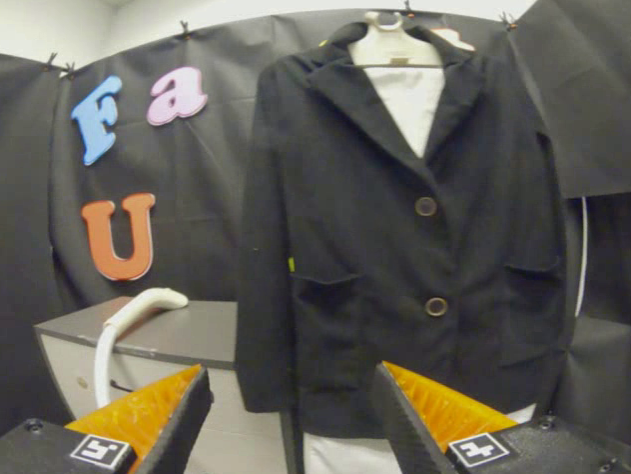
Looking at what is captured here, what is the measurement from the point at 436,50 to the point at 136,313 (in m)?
0.712

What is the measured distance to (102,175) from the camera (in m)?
0.845

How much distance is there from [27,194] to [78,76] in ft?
1.839

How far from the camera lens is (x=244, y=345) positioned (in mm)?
351

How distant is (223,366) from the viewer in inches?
14.69

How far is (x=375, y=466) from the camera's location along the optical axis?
29.7 centimetres

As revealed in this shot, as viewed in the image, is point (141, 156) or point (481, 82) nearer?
point (481, 82)

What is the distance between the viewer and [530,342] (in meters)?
0.308

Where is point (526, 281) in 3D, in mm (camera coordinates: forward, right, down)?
(318, 252, 58)

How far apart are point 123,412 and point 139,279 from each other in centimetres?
90.8

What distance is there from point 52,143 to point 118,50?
0.506 metres

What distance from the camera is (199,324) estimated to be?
522 mm

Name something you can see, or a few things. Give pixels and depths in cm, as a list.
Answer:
- cabinet (191, 336): 45.7 cm

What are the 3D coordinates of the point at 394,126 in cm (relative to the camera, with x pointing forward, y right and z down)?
(35.3, 9.5, -15.0)

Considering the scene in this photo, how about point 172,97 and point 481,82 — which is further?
point 172,97

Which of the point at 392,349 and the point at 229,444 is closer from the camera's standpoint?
the point at 392,349

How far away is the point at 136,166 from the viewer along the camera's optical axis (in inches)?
33.11

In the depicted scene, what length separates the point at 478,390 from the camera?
1.006ft
